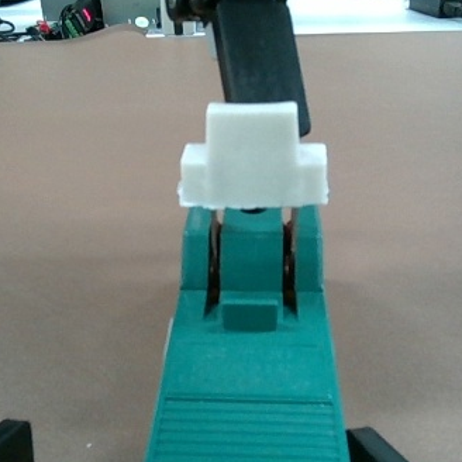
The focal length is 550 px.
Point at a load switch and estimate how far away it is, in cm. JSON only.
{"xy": [245, 427], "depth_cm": 11.9}
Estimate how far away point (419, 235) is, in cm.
24.6
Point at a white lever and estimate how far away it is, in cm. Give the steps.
Location: (254, 157)
Opposite edges: (183, 157), (326, 154)
Apparent size = sqrt((326 - 183)^2 + (157 - 154)^2) = 143 px
True size ≈ 3.8 cm
Depth = focal length * true size / apparent size = 550 * 3.8 / 143 = 14.6 cm
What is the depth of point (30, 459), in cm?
15.1
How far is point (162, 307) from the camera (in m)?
0.207
